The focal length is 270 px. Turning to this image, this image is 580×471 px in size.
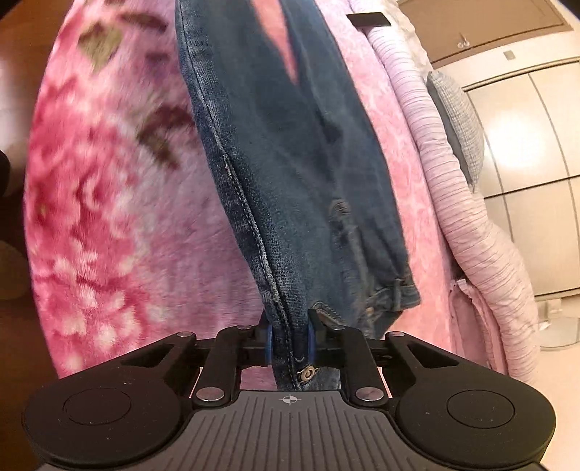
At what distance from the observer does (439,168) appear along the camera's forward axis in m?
0.669

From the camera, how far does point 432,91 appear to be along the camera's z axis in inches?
27.25

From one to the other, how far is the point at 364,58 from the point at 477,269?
651 mm

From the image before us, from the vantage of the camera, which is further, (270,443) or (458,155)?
(458,155)

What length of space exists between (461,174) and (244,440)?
2.657ft

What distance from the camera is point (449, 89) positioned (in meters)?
0.689

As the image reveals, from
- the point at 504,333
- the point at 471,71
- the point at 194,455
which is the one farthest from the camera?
the point at 471,71

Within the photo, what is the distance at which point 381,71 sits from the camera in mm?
653

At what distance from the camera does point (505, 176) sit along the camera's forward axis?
1.522m

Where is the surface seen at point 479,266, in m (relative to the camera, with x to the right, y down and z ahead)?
(0.538, 0.078, 0.636)

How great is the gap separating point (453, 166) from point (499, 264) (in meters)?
0.303

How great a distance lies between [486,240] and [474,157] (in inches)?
11.32

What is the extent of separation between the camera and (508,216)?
1532 mm

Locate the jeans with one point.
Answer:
[297,174]

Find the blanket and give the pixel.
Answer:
(109,203)

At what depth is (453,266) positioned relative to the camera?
29.48 inches

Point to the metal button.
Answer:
(308,372)

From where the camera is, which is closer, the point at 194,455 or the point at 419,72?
the point at 194,455

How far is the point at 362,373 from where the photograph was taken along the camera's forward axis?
6.5 cm

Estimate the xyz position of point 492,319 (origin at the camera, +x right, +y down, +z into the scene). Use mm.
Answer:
(619, 240, 631)
